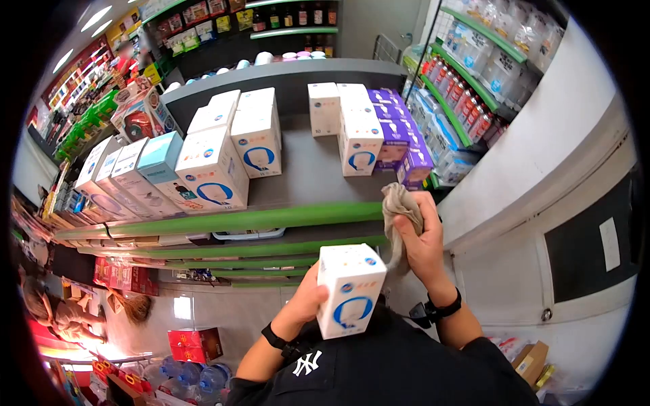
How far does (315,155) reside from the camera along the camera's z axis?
0.48 metres

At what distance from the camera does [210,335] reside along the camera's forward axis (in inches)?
52.80

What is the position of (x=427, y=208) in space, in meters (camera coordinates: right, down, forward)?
(0.152, -0.012, 0.287)

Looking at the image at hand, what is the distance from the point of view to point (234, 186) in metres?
0.34

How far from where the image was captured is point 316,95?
0.38 metres

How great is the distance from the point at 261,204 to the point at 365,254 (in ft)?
0.82

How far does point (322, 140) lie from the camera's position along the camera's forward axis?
1.570 ft

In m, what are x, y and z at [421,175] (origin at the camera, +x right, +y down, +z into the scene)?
(0.184, -0.081, 0.369)

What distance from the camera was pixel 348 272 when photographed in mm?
245

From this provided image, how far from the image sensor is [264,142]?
33.8cm

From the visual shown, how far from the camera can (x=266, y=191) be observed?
0.43 metres

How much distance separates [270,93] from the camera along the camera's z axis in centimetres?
35.7

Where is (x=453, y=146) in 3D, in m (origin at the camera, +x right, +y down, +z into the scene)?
(0.819, -0.455, 1.109)
